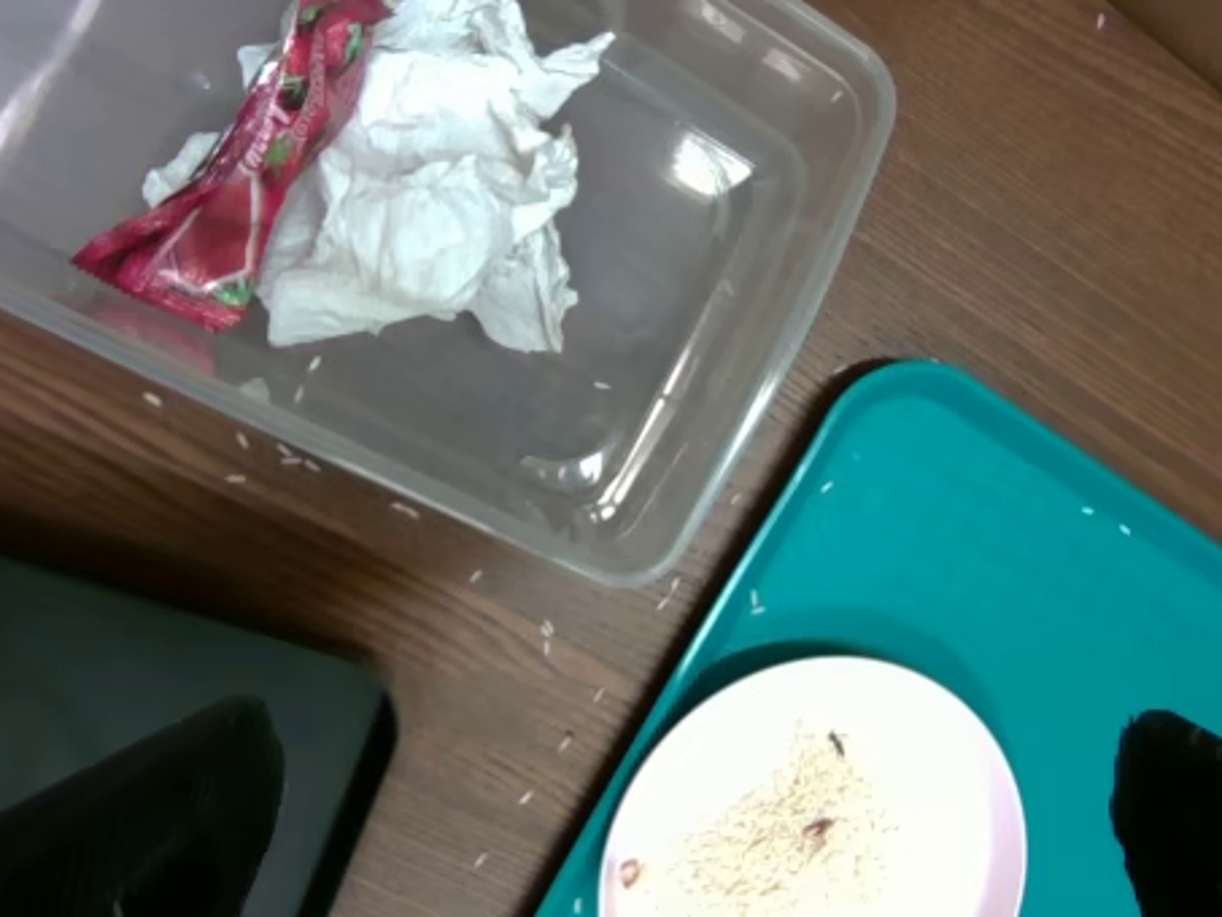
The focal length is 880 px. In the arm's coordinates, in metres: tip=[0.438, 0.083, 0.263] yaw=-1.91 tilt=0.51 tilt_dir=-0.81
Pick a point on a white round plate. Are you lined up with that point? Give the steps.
White round plate: pixel (910, 729)
Spot straight below the gripper: (554, 539)
Error right in the picture ~ 0.161 m
Error up in the picture ~ -0.096 m
Picture right, in the arm's axes = (cos(yaw), sin(yaw)) = (cos(-1.91), sin(-1.91)) = (-0.333, -0.943)
Picture up, in the arm's axes = (-sin(yaw), cos(yaw)) = (0.943, -0.333)
Move = error right * picture right + error up * picture up = 0.161 * (-0.333, -0.943) + (-0.096) * (0.943, -0.333) = (-0.144, -0.120) m
Goal = tip + move = (0.438, 0.083) + (-0.144, -0.120) = (0.294, -0.037) m
Distance to move = sqrt((-0.144)**2 + (-0.120)**2) = 0.187 m
Lined up (within 0.02 m)? 0.187 >= 0.02, so no
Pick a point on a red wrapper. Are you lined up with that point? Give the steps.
Red wrapper: pixel (179, 257)
Spot straight below the gripper: (554, 539)
Error right in the picture ~ -0.122 m
Error up in the picture ~ 0.090 m
Picture right, in the arm's axes = (cos(yaw), sin(yaw)) = (cos(-1.91), sin(-1.91)) = (-0.333, -0.943)
Picture up, in the arm's axes = (-sin(yaw), cos(yaw)) = (0.943, -0.333)
Move = error right * picture right + error up * picture up = -0.122 * (-0.333, -0.943) + 0.090 * (0.943, -0.333) = (0.125, 0.085) m
Goal = tip + move = (0.438, 0.083) + (0.125, 0.085) = (0.563, 0.168) m
Distance to move = sqrt(0.125**2 + 0.085**2) = 0.151 m
Lined up (within 0.02 m)? 0.151 >= 0.02, so no
